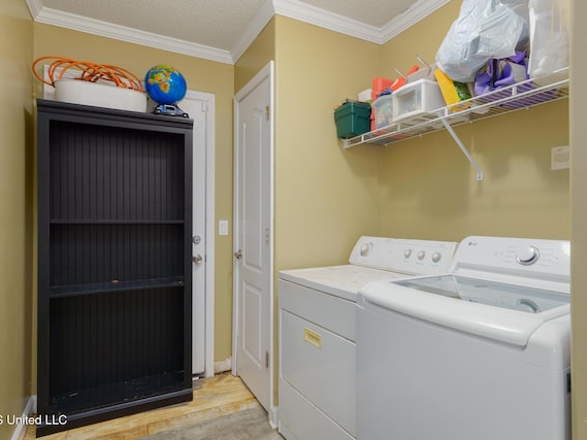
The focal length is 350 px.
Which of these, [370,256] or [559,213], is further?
[370,256]

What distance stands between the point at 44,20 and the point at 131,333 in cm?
211

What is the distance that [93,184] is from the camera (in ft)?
7.67

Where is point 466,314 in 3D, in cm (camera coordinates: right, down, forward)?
(45, 25, 88)

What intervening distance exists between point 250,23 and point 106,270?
1906 mm

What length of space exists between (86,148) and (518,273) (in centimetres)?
251

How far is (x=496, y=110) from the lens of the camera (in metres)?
1.57

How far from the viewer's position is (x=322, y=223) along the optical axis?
2.20 m

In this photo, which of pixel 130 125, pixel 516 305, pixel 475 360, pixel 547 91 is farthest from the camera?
pixel 130 125

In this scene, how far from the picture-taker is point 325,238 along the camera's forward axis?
7.23 feet

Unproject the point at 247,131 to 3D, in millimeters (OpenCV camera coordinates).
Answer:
(-330, -638, 2520)

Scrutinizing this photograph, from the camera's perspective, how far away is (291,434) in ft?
6.13

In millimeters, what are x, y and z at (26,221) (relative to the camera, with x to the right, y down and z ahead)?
(-1563, 6, 2104)

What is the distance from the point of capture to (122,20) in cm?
234

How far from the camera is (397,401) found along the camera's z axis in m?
1.04

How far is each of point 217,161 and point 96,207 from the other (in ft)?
2.91

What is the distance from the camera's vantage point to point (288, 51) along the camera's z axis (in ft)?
6.84

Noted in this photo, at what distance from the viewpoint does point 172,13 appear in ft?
7.30

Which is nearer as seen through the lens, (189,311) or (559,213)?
(559,213)

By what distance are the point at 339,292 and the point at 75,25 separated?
2419 mm

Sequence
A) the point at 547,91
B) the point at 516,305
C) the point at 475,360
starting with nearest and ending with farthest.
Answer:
the point at 475,360 < the point at 516,305 < the point at 547,91

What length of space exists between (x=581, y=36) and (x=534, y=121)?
3.26 feet

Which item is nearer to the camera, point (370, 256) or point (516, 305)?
point (516, 305)
